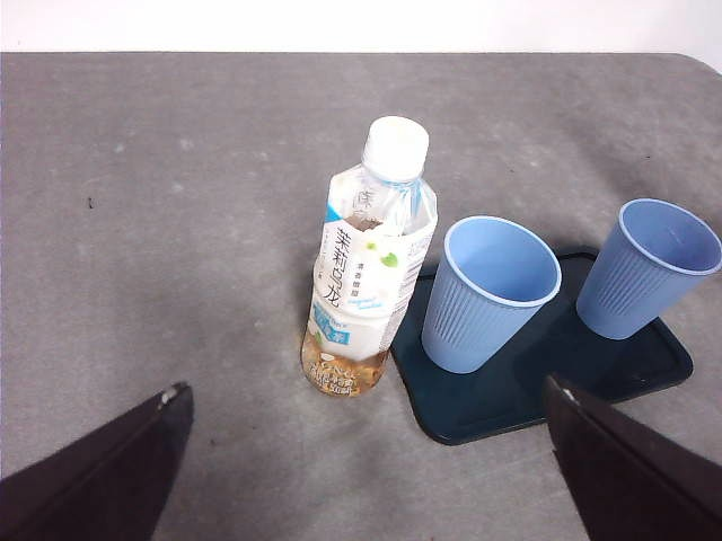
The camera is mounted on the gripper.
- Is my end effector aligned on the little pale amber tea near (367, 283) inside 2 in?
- yes
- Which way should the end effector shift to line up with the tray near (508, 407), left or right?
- right
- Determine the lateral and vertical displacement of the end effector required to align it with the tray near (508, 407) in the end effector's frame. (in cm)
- 10.6 cm to the right and 16.6 cm down
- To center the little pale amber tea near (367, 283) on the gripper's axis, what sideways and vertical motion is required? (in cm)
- 0.2 cm to the left and 3.5 cm down
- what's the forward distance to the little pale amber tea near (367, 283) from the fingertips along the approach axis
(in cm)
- about 15.9 cm
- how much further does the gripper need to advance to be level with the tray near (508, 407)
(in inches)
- about 9.0 in
